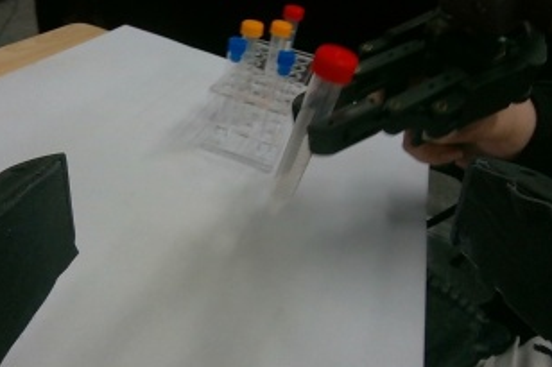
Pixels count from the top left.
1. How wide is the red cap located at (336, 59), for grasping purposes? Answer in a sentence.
For the red cap located at (336, 59), the width is 0.8 in.
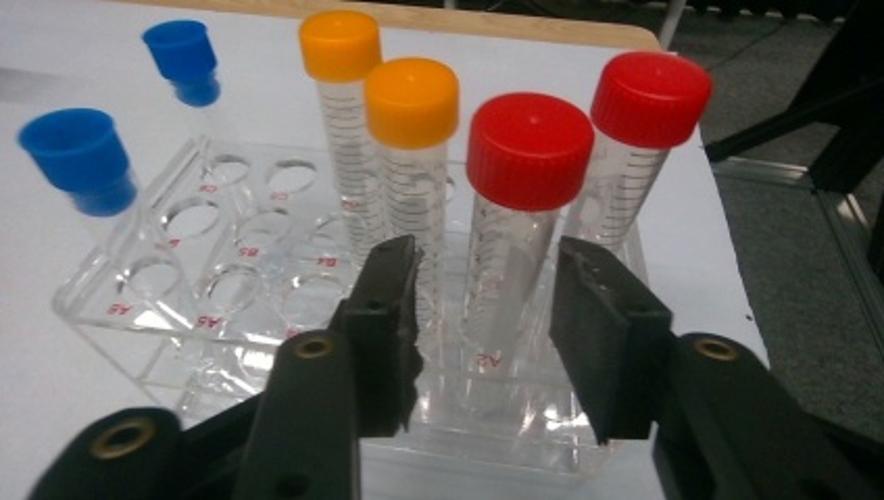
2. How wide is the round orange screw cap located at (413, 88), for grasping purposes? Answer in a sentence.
For the round orange screw cap located at (413, 88), the width is 0.8 in.
